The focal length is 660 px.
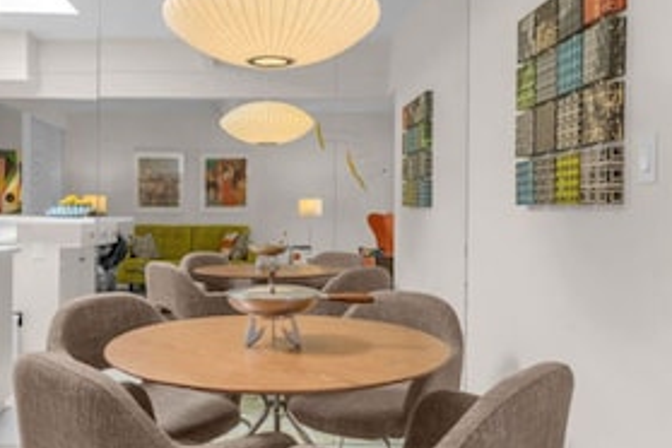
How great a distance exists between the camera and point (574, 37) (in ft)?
7.25

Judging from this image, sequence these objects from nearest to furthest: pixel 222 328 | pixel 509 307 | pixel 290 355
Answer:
pixel 290 355 < pixel 222 328 < pixel 509 307

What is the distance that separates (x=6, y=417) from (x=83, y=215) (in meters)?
1.27

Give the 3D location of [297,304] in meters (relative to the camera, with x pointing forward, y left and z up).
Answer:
(1.97, 0.13, -0.24)

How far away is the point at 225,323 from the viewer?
237cm

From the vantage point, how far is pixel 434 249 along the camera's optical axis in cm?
401

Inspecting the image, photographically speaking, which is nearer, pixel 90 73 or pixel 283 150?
pixel 90 73

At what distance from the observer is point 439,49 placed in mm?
3988

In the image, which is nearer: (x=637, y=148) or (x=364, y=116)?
(x=637, y=148)

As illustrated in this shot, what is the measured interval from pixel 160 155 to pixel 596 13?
2.62 metres

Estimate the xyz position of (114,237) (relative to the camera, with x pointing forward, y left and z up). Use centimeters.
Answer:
(375, 132, -8)

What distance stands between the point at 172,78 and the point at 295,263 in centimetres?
150

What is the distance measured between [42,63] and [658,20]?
3.11m

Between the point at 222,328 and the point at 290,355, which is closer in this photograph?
the point at 290,355

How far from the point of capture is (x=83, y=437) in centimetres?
137

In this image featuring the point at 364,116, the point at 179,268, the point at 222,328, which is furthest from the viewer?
the point at 364,116

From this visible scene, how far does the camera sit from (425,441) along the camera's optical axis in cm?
196

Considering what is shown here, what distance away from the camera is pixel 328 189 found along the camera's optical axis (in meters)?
4.15

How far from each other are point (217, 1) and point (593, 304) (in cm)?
152

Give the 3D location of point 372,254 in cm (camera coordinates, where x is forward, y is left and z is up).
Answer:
(430, -21, -19)

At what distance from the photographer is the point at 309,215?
4.12 meters

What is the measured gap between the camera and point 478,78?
330 centimetres

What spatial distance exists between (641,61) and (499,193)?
1194 mm
